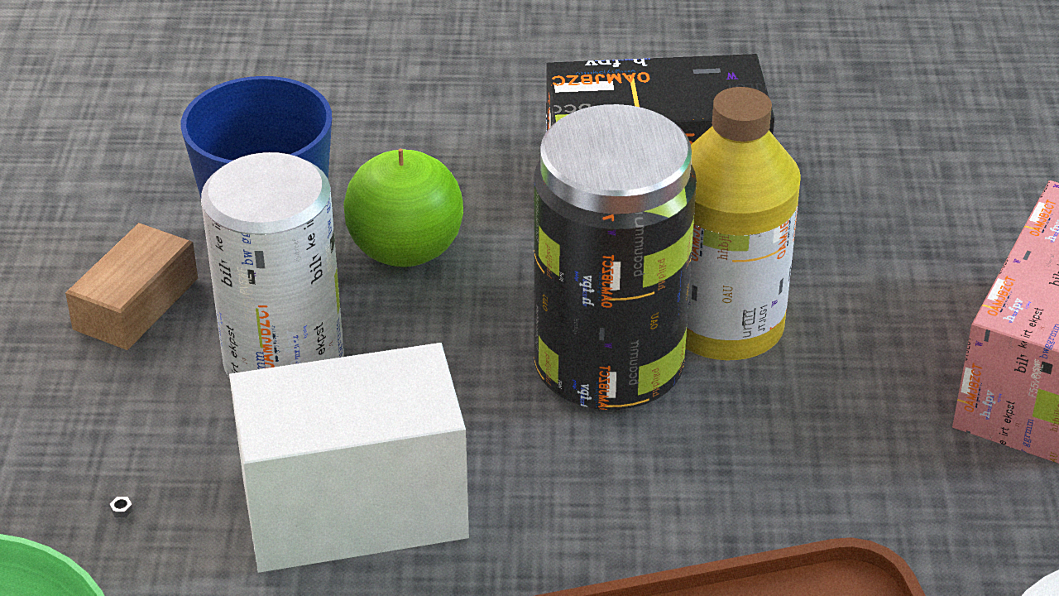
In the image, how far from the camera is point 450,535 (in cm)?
102.6

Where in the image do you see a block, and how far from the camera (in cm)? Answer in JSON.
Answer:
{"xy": [131, 285], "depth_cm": 113.1}

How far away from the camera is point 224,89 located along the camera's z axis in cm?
114.3

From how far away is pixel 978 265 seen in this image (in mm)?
1191

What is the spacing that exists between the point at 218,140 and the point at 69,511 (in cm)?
23.4

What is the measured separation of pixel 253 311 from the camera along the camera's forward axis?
3.485 feet

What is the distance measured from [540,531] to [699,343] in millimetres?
158

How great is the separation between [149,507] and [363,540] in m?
0.12

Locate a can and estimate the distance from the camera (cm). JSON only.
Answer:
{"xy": [272, 262], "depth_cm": 104.0}

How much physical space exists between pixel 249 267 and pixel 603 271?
180 millimetres

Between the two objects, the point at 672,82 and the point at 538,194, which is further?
the point at 672,82

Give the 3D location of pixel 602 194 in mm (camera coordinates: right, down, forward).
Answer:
(36, -51, 1002)

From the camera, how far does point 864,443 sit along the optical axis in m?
1.08

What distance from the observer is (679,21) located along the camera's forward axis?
138.3 centimetres

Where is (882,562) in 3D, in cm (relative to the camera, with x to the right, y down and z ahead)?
(17.3, 13.0, 100.8)

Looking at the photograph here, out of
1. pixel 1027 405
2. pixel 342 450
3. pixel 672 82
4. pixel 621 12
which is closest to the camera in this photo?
pixel 342 450

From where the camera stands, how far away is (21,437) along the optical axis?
1085 millimetres

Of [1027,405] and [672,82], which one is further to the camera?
[672,82]

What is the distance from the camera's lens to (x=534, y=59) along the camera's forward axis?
1350 millimetres
